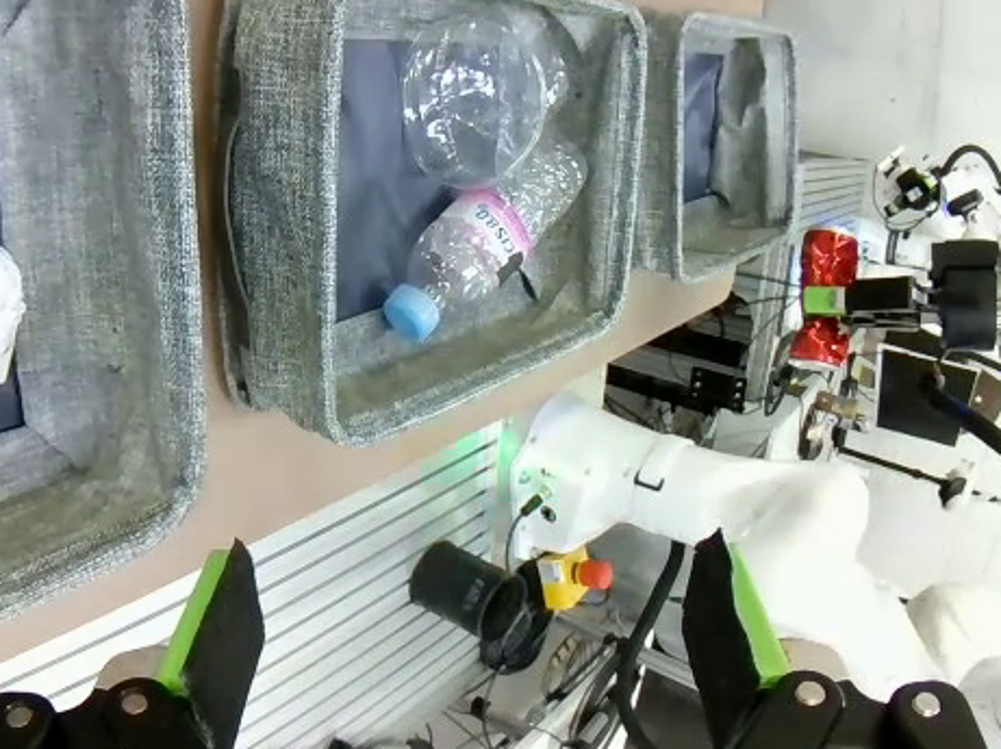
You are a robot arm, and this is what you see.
<question>In the real world, how wide is the bottle at <480, 237> in cm? No need to be exact. Write numbers in words.</question>
<answer>five centimetres</answer>
<question>How far is the bottle at <480, 237> from where the picture was taken in cm? No need to be exact. Write numbers in words.</question>
<answer>forty-five centimetres</answer>
